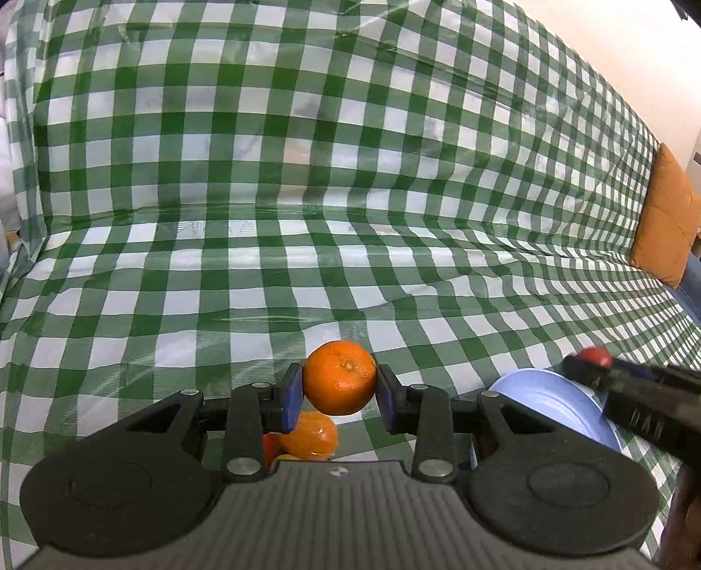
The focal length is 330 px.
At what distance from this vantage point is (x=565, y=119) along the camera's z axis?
438 mm

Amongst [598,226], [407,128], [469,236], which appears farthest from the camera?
[598,226]

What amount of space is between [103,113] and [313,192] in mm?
283

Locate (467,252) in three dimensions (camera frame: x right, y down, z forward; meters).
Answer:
(0.173, -0.054, 0.425)

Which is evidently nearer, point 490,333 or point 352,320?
point 352,320

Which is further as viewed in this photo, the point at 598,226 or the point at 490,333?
the point at 598,226

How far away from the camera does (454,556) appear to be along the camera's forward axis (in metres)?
0.036

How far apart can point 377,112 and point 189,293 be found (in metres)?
0.305

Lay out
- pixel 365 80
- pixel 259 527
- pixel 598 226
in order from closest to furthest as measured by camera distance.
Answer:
pixel 259 527, pixel 365 80, pixel 598 226

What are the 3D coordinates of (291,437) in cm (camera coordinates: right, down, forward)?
(-3.2, 9.2, 18.9)

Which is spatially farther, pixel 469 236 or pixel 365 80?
pixel 469 236

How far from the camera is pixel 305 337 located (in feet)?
0.880

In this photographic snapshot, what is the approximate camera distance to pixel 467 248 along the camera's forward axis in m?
0.436

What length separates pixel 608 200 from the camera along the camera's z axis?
570 mm

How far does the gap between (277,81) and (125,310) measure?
284mm

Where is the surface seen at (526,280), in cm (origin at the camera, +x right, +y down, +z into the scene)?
(27.4, -1.7, 42.7)

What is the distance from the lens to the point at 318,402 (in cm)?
13.7

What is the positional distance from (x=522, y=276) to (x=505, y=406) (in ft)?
1.332

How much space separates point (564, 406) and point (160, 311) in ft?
1.313

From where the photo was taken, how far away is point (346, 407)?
0.440ft

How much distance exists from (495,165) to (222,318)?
0.451m

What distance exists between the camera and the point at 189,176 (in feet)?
1.087

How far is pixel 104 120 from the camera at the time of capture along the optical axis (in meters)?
0.252
